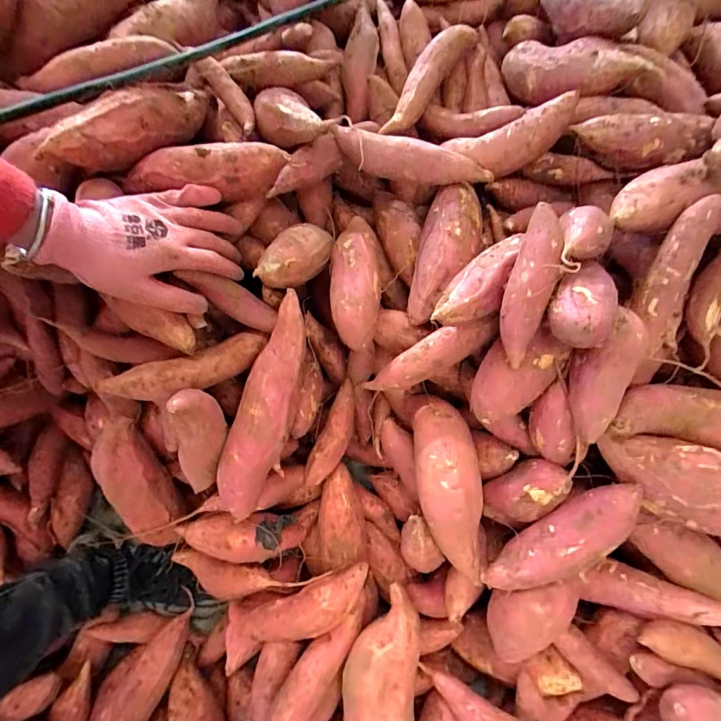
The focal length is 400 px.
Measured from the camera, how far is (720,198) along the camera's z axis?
332 mm

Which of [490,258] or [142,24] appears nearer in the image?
[490,258]

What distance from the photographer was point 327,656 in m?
0.41

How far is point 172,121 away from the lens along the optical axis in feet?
1.32

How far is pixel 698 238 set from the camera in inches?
13.28

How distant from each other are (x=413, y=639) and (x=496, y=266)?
14.94 inches

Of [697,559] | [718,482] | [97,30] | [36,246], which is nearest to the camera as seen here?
[36,246]

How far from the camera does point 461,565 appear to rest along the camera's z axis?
0.39 m

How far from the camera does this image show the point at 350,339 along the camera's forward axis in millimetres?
399

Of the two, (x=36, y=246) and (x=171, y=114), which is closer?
(x=36, y=246)

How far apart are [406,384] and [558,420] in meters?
0.14

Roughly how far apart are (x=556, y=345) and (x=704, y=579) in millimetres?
273

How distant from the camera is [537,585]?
38.2cm

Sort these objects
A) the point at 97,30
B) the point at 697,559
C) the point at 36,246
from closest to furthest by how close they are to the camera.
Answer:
the point at 36,246 → the point at 697,559 → the point at 97,30

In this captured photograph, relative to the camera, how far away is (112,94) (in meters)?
0.36

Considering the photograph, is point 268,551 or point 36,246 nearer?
point 36,246

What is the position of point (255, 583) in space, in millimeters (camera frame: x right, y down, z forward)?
(-119, 254, 455)

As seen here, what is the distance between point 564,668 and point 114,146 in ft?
2.23

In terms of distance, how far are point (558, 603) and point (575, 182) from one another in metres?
0.43

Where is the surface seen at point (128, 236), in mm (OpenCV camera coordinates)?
(-196, -104, 337)

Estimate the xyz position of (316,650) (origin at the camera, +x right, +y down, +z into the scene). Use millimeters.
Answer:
(-46, 304, 417)

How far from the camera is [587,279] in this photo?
33.4cm

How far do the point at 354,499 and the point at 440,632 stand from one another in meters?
0.18
